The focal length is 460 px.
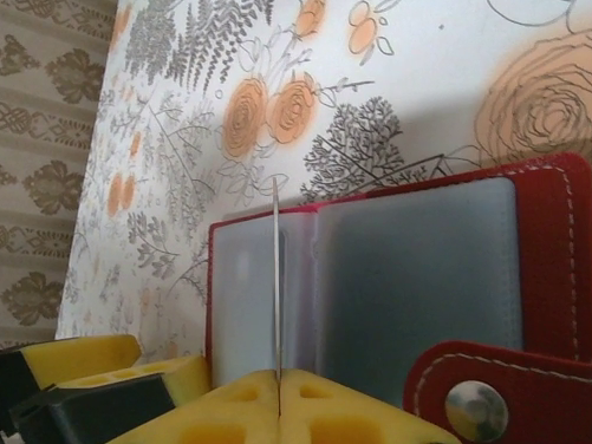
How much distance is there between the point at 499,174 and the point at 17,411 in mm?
160

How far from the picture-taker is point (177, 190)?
27.4cm

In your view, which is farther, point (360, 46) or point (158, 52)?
point (158, 52)

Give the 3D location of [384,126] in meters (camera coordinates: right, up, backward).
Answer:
(0.027, 0.030, -0.144)

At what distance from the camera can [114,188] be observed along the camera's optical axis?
0.396 m

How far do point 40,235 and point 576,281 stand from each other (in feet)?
1.959

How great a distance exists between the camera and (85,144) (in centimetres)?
57.2

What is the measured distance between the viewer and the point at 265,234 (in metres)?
0.157

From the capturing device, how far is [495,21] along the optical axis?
118mm

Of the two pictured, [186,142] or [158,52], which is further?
[158,52]

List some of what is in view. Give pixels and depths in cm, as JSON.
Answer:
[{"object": "red card holder", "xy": [547, 241], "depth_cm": 8.6}]

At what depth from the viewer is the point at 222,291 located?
18.1cm

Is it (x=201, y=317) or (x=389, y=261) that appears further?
(x=201, y=317)

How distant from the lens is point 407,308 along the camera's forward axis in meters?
0.109

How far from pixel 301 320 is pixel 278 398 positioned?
6.7 centimetres

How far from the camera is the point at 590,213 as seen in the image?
8.3 cm

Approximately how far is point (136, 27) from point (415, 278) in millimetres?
410

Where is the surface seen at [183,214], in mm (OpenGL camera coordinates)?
(-64, 4, -262)
